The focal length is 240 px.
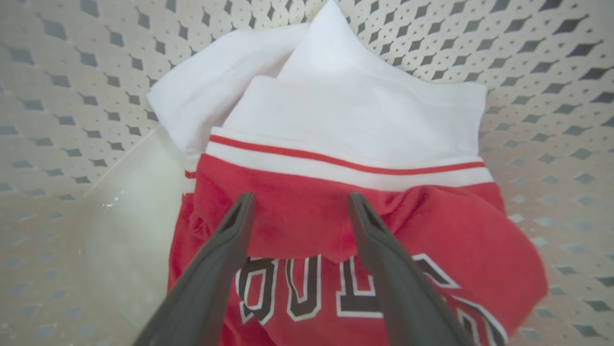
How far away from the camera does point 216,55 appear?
0.134m

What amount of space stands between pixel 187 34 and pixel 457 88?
0.501ft

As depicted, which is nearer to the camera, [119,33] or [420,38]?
[119,33]

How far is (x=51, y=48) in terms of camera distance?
7.6 cm

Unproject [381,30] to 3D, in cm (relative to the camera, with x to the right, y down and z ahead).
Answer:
(4.7, -8.2, 14.4)

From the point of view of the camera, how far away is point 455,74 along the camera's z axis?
5.33 inches

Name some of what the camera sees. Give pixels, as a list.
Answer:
- red cloth [297,231]

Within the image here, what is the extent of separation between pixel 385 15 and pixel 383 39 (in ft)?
0.048

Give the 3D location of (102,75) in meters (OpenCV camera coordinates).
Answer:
(-0.090, -0.039, 0.101)

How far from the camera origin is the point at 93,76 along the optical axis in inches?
3.86

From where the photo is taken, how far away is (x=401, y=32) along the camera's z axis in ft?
0.453

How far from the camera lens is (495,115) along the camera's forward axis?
0.132 m

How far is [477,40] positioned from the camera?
0.117m

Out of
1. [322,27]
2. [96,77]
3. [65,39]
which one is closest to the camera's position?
[65,39]

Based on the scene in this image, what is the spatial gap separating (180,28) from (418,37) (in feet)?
0.419

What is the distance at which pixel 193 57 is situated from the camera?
13.0 cm

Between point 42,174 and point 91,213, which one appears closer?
point 42,174

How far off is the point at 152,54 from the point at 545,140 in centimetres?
20.3
